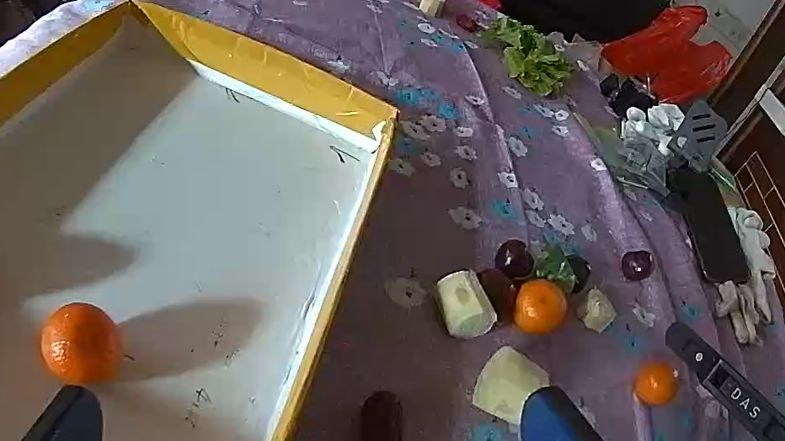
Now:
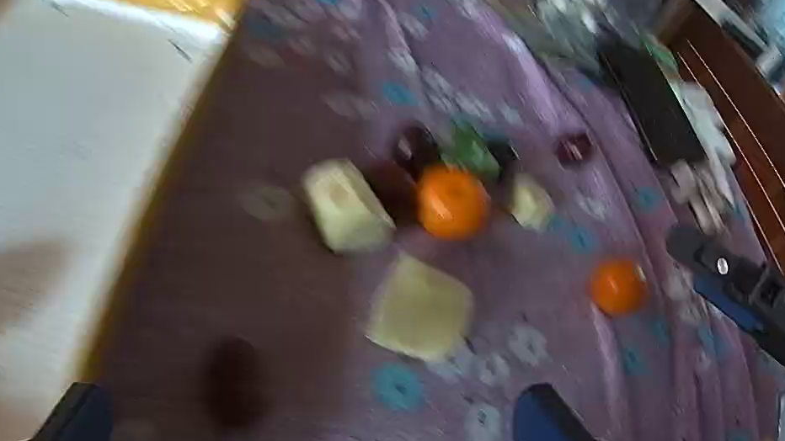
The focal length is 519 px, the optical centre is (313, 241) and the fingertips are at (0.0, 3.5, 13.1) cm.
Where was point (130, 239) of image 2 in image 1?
[331, 315]
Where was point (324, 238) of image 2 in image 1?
[447, 325]
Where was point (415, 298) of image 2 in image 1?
[506, 376]
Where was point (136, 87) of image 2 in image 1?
[305, 184]
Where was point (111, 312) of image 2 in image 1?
[313, 364]
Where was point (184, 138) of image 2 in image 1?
[357, 240]
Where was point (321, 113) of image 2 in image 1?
[445, 223]
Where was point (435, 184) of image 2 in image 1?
[529, 291]
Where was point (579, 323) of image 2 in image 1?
[622, 408]
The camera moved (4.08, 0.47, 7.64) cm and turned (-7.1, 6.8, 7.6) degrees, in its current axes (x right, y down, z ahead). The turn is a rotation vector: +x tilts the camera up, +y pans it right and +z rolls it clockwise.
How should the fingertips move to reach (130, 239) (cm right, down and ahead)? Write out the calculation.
Same point in image 1: (331, 315)
Lens distortion: small
With the camera's turn undone = (331, 315) rotated by (7.1, -6.8, -7.6) degrees = (275, 251)
Disparity in x = 275 - 130 = 145 px
Pixels from centre = 275 - 313 = -38 px
Depth = (focal length * move right - pixels from centre * move ahead) / disparity = (519 * 4.08 - (-38) * 7.64) / 145 = (2117.52 - (-290.32)) / 145 = 2407.84 / 145 = 16.6 cm
Right of the camera: about -6.1 cm
Down from the camera: about -0.1 cm
Offset = (right, down, depth) - fingertips = (-6.1, -0.1, 16.6) - (0.0, 3.5, 13.1) = (-6.1, -3.6, 3.5) cm
Between the fingers? no
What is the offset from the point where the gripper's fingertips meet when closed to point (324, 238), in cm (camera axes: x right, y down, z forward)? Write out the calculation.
Same point in image 1: (447, 325)
Lens distortion: too large to triangulate
Estimated depth: about 22.5 cm
Right of the camera = (x - centre x) * depth / focal length = (324 - 313) * 22.5 / 519 = 0.5 cm
Down from the camera = (y - centre y) * depth / focal length = (238 - 241) * 22.5 / 519 = -0.1 cm
Offset = (right, down, depth) - fingertips = (0.5, -0.1, 22.5) - (0.0, 3.5, 13.1) = (0.5, -3.6, 9.4) cm
Between the fingers? no
